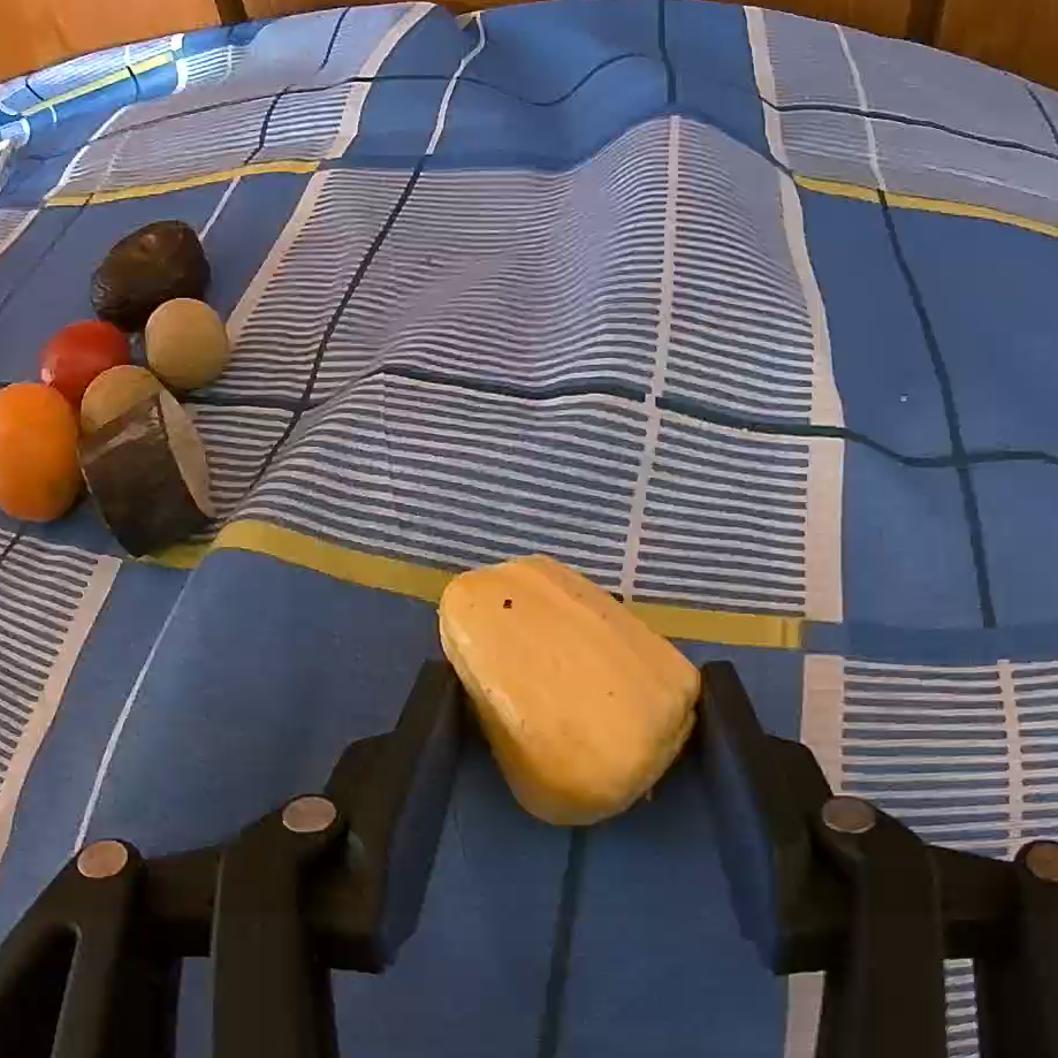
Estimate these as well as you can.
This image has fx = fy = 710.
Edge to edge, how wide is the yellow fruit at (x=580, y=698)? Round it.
3 cm
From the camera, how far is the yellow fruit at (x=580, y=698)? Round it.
11 cm
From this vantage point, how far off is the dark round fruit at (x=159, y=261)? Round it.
19 cm
